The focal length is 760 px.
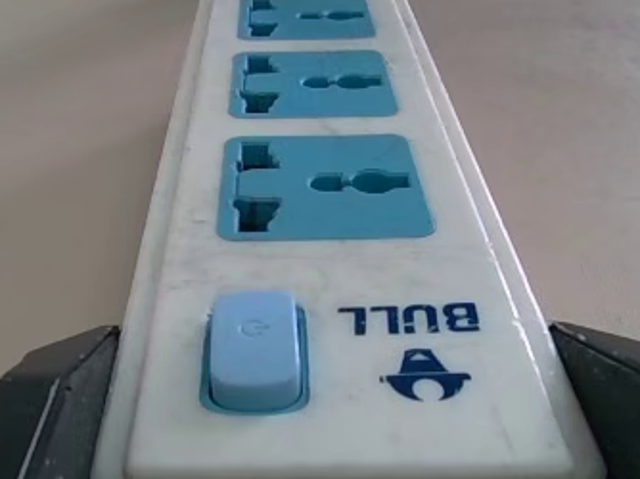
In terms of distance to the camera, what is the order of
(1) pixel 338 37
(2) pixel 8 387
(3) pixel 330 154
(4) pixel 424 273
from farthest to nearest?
(1) pixel 338 37 > (3) pixel 330 154 > (4) pixel 424 273 > (2) pixel 8 387

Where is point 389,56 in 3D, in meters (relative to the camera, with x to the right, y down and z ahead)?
(0.015, -0.040, 0.172)

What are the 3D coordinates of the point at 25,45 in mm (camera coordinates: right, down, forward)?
(-105, -69, 267)

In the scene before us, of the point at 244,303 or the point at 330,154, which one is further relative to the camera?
the point at 330,154

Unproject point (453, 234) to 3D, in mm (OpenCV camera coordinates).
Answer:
(19, -1, 113)

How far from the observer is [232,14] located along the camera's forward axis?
0.194 m

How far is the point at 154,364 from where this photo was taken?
89mm

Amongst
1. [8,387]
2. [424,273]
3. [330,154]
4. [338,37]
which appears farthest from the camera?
[338,37]

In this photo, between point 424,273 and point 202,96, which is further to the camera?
point 202,96

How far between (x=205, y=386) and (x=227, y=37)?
11.6 centimetres

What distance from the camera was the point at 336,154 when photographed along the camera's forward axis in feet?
0.437

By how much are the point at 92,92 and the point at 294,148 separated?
12.2 cm

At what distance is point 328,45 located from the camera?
0.176 m

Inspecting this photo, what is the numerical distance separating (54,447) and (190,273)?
1.57 inches

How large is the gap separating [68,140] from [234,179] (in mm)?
101

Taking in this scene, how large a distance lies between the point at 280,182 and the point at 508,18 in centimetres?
18.1

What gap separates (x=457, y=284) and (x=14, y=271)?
0.336 ft

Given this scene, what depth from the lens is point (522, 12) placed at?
281 millimetres

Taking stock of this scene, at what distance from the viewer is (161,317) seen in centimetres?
9.7

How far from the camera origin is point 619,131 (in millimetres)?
212

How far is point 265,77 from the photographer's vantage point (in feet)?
0.530

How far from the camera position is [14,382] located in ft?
0.249

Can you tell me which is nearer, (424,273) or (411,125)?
(424,273)
